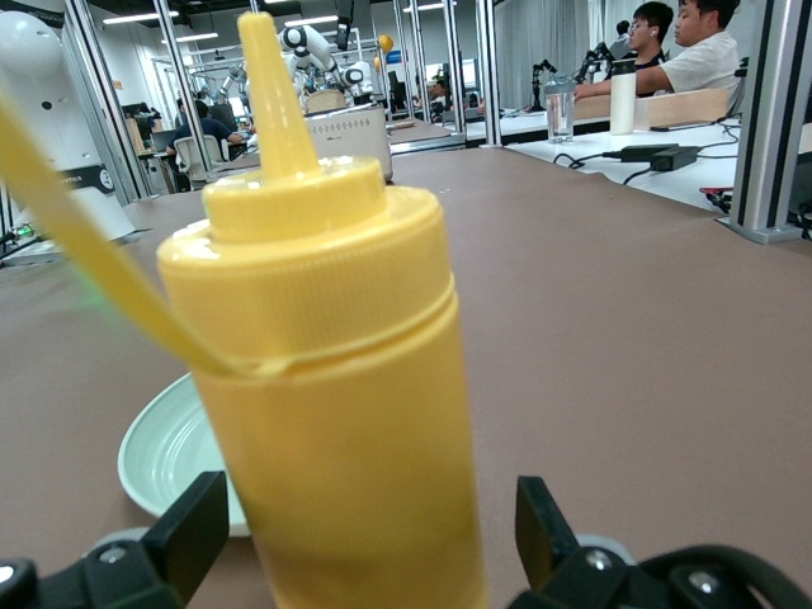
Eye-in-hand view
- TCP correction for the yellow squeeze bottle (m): 0.006 left, then 0.074 up
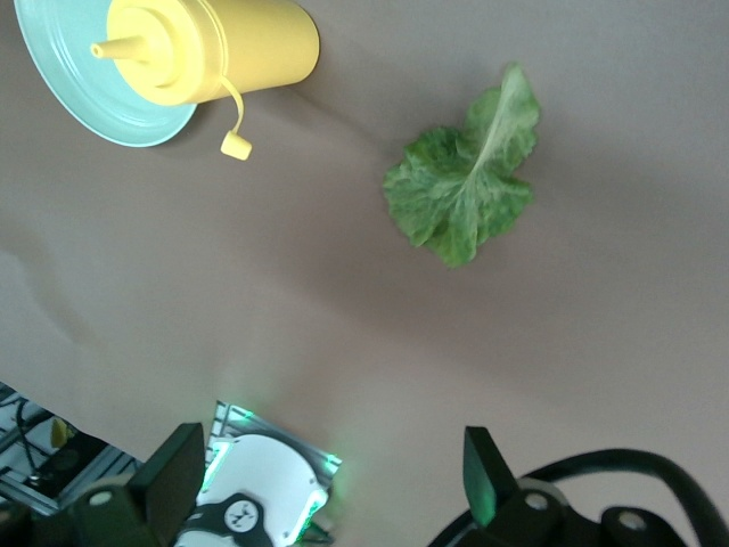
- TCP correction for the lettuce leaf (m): 0.088 right, then 0.102 up
